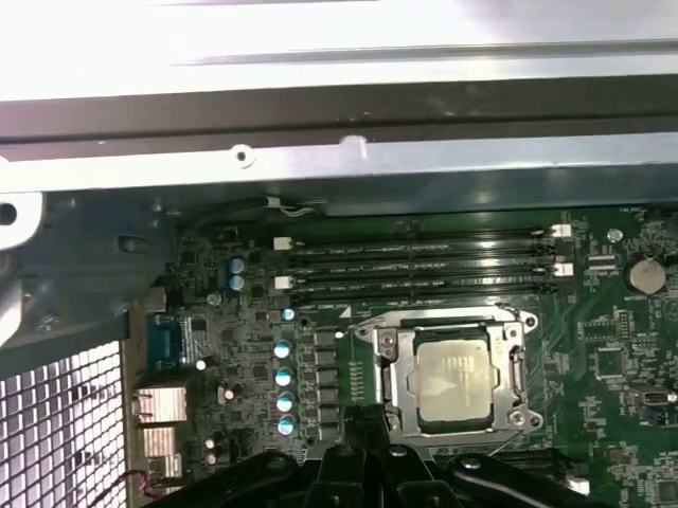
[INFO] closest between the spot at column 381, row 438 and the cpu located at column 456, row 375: The spot at column 381, row 438.
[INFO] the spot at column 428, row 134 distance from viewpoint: 8.6 centimetres.
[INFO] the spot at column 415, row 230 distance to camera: 23.4 centimetres.
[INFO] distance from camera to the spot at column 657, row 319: 23.7 centimetres.
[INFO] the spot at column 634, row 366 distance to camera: 23.6 centimetres.
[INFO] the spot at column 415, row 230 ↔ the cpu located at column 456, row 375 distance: 8.1 centimetres.
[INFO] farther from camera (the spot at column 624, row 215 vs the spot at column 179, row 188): The spot at column 624, row 215.
